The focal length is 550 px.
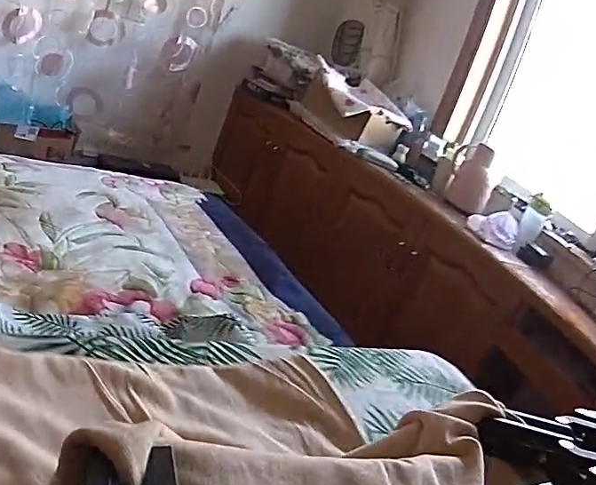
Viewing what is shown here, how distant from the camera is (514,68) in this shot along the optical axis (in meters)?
1.928

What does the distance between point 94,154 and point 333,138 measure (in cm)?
86.1

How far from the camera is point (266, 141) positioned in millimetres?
2079

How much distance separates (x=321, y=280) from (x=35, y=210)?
103.2cm

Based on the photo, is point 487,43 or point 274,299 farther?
point 487,43

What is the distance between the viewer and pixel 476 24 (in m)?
1.890

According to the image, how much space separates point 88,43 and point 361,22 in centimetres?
112.1

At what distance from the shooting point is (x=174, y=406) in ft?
0.994

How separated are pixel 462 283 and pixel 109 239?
3.060 feet

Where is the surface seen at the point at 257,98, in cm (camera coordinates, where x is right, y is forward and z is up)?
(-13.9, 214.4, 57.2)

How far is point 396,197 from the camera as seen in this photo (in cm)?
165.3

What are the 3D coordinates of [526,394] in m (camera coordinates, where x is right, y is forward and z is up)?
(0.606, 1.292, -0.350)

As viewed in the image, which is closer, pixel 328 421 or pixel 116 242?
pixel 328 421

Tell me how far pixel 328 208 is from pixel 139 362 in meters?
1.540

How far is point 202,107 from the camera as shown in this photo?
7.135ft

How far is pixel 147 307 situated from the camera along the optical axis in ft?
2.889

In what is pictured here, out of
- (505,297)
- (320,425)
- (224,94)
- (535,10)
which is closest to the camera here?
(320,425)

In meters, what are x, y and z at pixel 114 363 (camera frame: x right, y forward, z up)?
(-0.107, 0.304, -0.071)

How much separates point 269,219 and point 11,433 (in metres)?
1.831

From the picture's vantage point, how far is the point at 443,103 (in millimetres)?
1997

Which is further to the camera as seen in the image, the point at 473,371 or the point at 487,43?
the point at 487,43

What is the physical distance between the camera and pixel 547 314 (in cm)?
127.3

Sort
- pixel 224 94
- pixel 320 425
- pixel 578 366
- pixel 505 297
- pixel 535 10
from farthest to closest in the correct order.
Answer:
pixel 224 94 → pixel 535 10 → pixel 505 297 → pixel 578 366 → pixel 320 425
